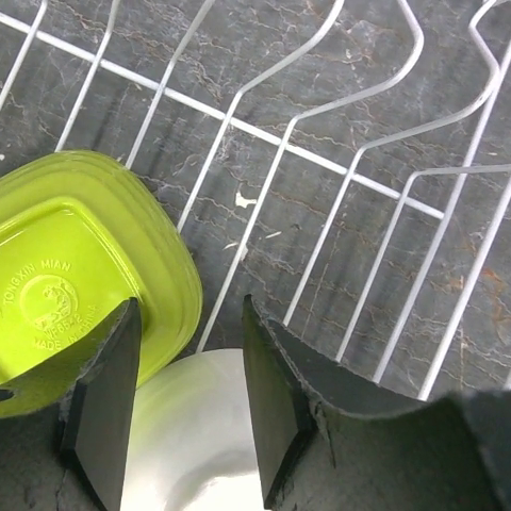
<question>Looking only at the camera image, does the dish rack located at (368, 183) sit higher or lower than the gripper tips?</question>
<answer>higher</answer>
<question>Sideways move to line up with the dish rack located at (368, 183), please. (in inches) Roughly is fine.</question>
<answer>3in right</answer>
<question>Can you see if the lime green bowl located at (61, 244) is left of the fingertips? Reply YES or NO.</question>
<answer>YES</answer>
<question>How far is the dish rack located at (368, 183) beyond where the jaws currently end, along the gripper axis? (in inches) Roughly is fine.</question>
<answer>4in</answer>
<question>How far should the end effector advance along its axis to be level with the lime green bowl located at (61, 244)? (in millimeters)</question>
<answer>14mm</answer>
